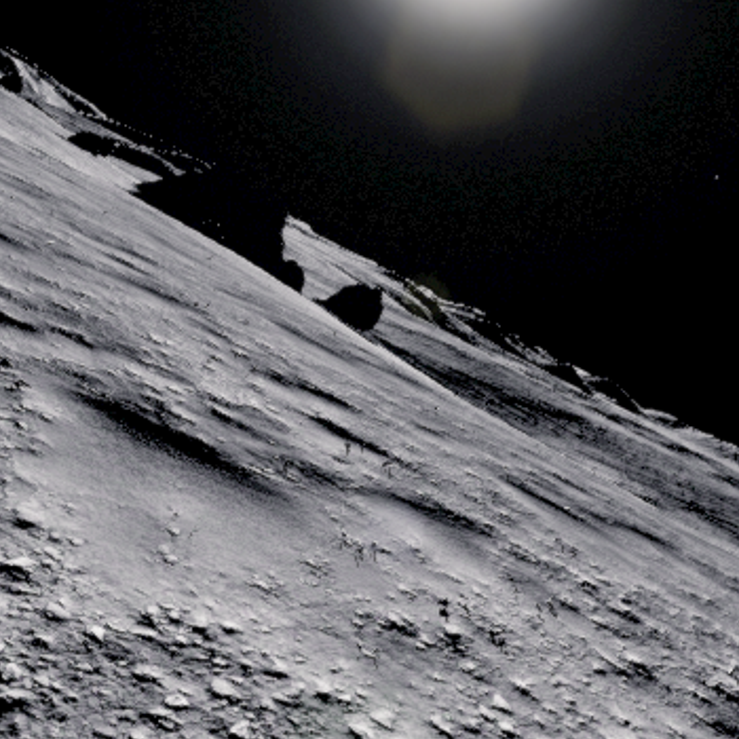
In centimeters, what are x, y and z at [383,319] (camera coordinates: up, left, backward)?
(538, -179, -7726)

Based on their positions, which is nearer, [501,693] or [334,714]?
[334,714]

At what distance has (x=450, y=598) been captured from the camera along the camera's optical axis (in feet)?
9.98

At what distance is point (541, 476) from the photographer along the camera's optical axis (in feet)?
25.0

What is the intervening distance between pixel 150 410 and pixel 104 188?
1509 cm

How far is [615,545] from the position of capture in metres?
5.96

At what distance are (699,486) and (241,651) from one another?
70.4 meters

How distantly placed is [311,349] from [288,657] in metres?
6.48

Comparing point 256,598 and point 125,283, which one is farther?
point 125,283

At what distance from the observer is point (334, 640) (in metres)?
2.27

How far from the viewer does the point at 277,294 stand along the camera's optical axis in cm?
1277

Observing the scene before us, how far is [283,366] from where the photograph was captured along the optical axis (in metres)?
6.53

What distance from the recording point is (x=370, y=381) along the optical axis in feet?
27.1

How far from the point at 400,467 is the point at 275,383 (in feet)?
4.46

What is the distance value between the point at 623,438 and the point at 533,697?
76936mm

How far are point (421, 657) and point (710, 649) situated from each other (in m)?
2.89

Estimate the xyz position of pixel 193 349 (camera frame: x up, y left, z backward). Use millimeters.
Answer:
(137, 1366, -5418)

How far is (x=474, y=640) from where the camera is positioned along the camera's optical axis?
2726 mm

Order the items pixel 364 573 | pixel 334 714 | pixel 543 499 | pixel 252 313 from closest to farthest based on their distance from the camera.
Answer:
1. pixel 334 714
2. pixel 364 573
3. pixel 543 499
4. pixel 252 313

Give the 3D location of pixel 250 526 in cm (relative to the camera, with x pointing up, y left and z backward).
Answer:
(-66, 49, -282)

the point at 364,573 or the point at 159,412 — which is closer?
the point at 364,573

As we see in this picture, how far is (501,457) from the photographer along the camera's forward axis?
7.55 metres

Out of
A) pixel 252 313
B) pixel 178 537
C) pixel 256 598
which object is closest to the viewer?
pixel 256 598
